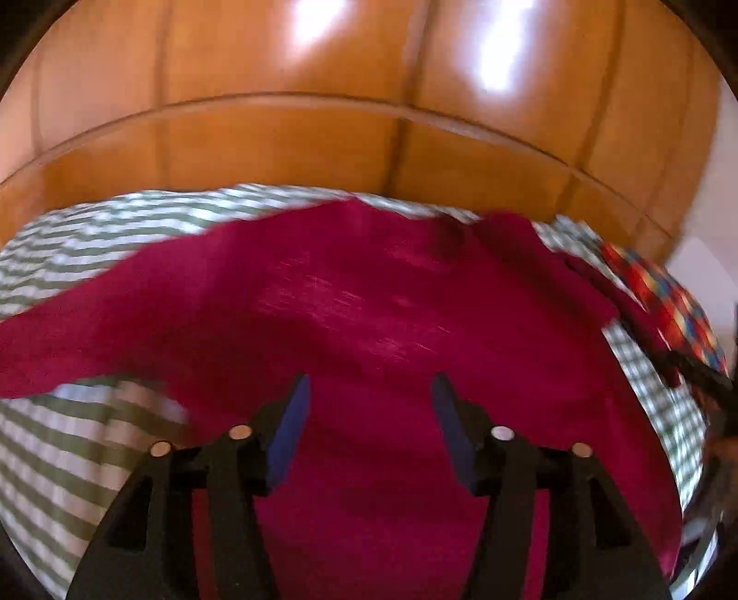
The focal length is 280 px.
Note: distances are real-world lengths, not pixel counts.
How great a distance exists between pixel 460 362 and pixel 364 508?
129mm

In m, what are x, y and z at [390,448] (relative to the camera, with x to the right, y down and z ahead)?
(0.014, 0.086, 0.159)

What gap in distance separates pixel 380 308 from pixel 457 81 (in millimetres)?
388

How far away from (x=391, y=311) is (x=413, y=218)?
6.91 inches

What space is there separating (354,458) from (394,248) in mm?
205

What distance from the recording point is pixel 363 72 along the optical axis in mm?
308

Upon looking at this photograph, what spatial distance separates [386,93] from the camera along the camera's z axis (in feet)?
1.106

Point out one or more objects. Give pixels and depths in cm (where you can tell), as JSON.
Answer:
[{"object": "dark red sweater", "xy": [369, 314], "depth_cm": 22.1}, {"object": "green-and-white checked cover", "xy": [69, 453]}]

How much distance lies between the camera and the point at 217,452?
0.203 ft

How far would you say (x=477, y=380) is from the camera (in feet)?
0.661

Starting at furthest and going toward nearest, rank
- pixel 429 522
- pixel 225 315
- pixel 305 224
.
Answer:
pixel 305 224, pixel 225 315, pixel 429 522

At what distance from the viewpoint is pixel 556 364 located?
22.4 cm

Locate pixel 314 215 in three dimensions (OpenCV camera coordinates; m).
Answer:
(-0.057, -0.100, 0.292)

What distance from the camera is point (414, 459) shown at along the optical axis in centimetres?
15.7

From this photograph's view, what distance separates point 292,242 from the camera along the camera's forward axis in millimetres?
258

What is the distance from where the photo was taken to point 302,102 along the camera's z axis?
1.092ft

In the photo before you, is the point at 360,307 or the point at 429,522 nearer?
the point at 429,522

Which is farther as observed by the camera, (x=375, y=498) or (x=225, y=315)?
(x=225, y=315)
